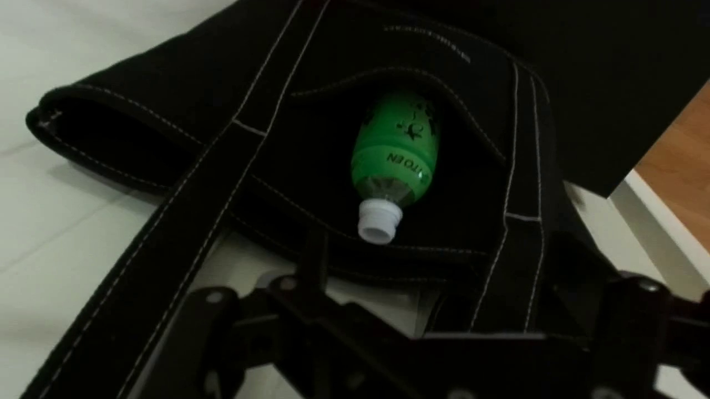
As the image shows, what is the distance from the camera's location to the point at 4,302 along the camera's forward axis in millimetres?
220

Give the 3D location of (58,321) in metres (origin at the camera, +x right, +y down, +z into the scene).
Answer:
(-0.163, 0.065, 0.222)

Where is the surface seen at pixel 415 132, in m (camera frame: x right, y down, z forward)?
(0.042, -0.051, 0.300)

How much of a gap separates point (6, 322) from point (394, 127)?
255 millimetres

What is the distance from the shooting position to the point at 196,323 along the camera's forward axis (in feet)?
0.317

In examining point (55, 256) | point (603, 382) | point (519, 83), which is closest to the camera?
point (603, 382)

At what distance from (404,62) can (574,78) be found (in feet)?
1.263

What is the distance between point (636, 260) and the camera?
1.876 feet

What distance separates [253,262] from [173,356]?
0.223m

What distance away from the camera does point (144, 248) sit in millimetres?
192

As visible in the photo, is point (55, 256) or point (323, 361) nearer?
point (323, 361)

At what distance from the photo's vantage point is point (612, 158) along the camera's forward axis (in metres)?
0.607

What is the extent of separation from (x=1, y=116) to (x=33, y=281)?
185 millimetres

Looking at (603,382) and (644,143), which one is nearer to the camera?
(603,382)

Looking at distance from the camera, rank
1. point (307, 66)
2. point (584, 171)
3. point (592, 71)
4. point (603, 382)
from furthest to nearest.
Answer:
point (584, 171) → point (592, 71) → point (307, 66) → point (603, 382)

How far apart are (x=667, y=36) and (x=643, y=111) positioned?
3.86 inches

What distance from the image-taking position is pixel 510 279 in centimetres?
25.3

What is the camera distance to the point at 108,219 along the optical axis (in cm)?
28.9

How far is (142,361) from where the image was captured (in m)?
0.167

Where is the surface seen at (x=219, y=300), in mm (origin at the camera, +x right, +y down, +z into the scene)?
(-35, 26, 105)

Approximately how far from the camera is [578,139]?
604 millimetres

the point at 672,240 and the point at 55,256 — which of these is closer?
the point at 55,256

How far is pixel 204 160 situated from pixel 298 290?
0.156 m
